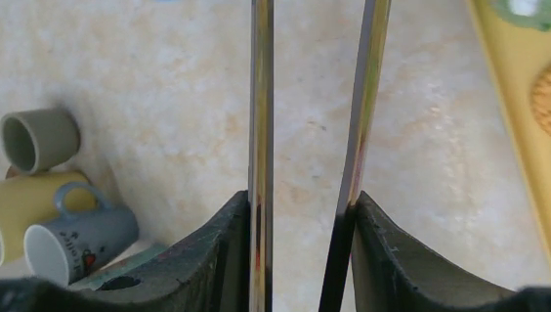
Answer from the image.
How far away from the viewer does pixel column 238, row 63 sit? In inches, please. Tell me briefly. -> 13.6 inches from the camera.
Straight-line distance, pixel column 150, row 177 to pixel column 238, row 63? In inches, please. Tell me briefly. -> Roughly 6.6 inches in a straight line.
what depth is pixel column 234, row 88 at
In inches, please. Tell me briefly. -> Looks like 14.0 inches.
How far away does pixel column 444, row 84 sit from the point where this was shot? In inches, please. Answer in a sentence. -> That's 10.4 inches.
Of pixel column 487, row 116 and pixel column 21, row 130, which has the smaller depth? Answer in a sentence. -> It looks like pixel column 487, row 116 is nearer.
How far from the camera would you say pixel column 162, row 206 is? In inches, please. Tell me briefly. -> 17.6 inches.
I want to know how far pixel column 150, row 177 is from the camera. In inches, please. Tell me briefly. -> 17.4 inches from the camera.
